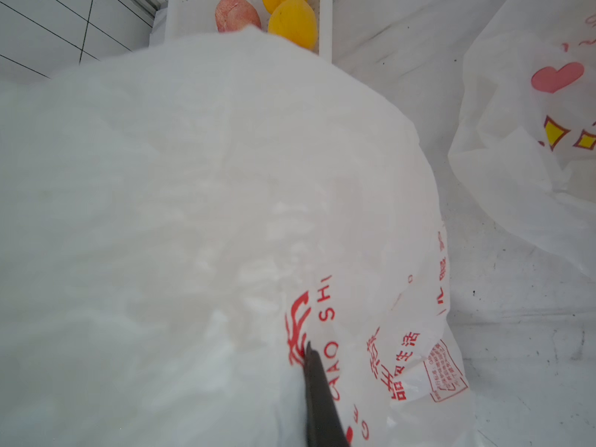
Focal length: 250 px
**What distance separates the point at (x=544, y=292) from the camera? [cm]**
Approximately 22.7 cm.

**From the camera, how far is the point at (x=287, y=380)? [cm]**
Approximately 7.6 cm.

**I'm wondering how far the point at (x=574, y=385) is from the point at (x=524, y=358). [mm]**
Approximately 36 mm.

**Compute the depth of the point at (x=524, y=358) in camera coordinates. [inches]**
Approximately 9.0 in.

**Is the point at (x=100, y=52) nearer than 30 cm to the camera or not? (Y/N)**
N.

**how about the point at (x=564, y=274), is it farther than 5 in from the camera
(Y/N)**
Y.

